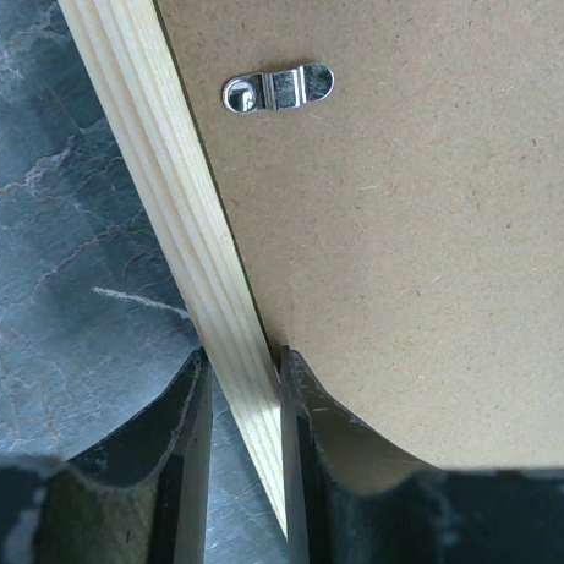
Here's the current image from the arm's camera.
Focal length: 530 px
Query: Do you know how far the fingertips are from the small metal clip? [cm]
Result: ~7.2 cm
